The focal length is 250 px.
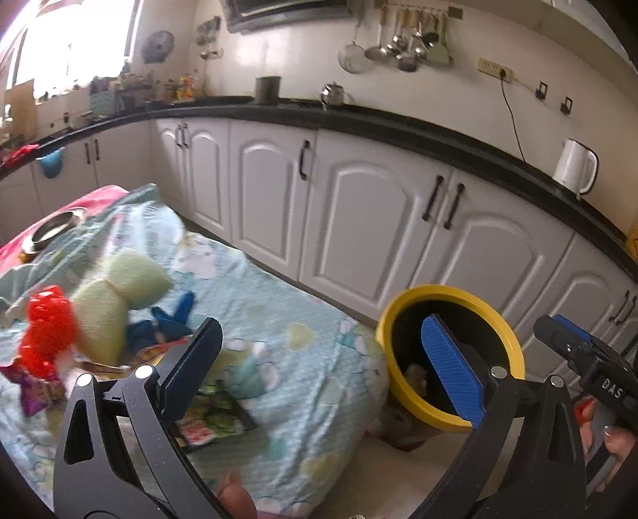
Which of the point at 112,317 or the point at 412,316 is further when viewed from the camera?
the point at 412,316

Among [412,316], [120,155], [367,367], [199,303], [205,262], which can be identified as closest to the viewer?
[367,367]

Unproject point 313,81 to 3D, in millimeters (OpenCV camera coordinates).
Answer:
(-27, -938, 1098)

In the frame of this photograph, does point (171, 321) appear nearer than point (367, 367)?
Yes

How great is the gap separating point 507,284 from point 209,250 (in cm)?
73.1

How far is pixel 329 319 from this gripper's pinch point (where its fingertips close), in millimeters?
151

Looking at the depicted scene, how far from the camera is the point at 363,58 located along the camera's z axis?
2.931 feet

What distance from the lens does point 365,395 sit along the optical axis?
203mm

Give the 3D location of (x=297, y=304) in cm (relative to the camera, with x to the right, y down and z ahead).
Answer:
(-2.5, 5.9, 28.6)

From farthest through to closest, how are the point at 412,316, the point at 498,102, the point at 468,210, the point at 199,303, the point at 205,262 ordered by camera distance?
the point at 498,102 → the point at 468,210 → the point at 412,316 → the point at 205,262 → the point at 199,303

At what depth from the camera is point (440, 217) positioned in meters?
0.587

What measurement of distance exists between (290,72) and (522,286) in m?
1.492

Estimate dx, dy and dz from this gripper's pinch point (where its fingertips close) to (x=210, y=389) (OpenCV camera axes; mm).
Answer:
(-85, 71, 28)

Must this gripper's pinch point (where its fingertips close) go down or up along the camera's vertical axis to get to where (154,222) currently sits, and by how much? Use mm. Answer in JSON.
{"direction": "up", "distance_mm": 90}

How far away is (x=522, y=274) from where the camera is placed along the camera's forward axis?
0.503 meters

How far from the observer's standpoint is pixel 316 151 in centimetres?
69.2

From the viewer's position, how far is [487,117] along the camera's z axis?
2.497ft

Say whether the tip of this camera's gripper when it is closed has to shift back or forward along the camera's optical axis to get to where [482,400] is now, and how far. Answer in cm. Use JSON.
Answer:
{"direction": "back", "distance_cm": 7.5}

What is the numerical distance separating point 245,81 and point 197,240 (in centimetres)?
150.2

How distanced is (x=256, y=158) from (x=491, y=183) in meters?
0.759

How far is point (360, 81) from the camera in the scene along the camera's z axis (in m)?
0.986

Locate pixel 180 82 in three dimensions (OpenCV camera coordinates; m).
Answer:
(-1.046, -1.292, 1.296)

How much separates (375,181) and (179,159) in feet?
3.465

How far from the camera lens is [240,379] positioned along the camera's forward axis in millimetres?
194

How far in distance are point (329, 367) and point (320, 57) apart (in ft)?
4.579

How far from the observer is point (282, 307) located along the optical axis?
278 millimetres
